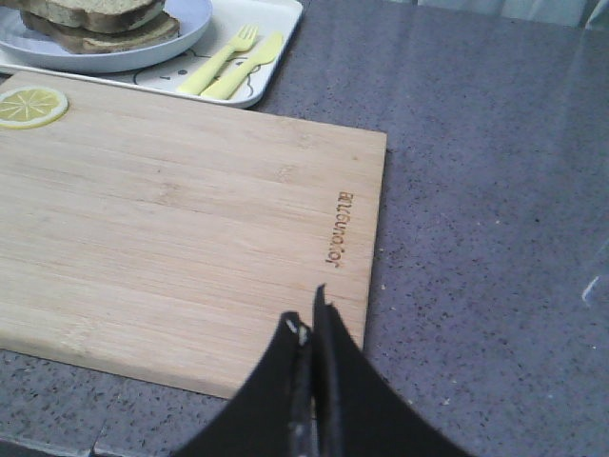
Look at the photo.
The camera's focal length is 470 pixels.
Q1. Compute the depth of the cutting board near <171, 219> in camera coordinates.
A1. ~11.9 in

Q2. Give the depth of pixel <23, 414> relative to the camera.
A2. ~8.9 in

